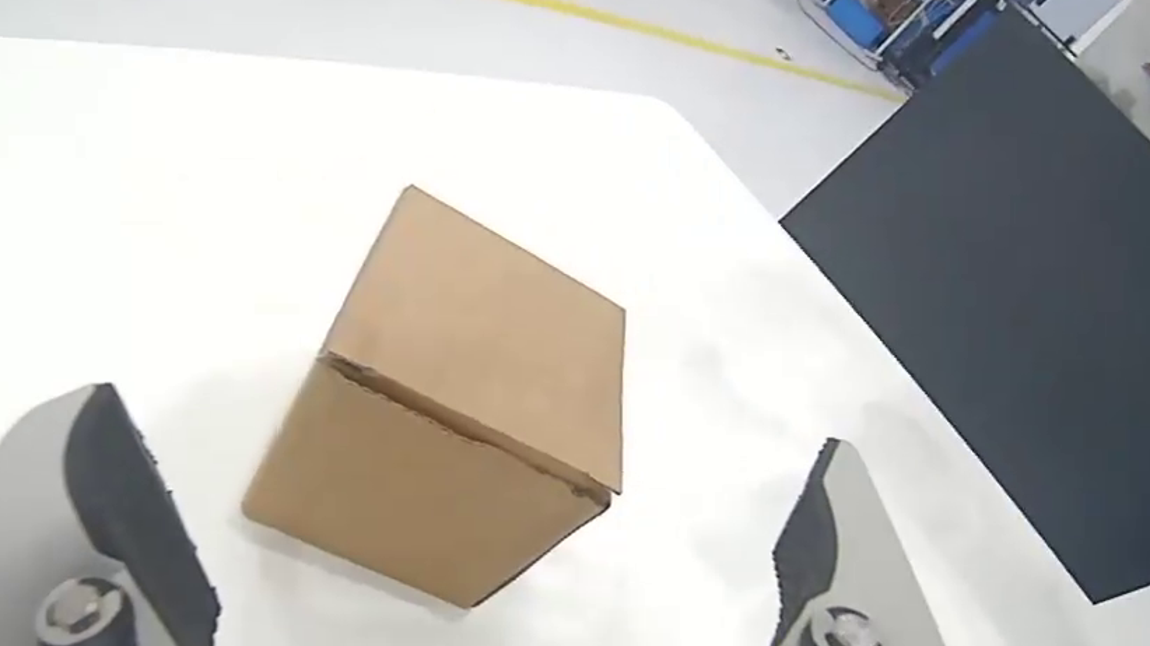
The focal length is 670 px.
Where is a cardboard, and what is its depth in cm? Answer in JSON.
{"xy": [448, 436], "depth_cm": 16.5}
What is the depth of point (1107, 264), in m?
0.811
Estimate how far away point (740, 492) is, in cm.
33.5
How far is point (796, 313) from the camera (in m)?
0.484
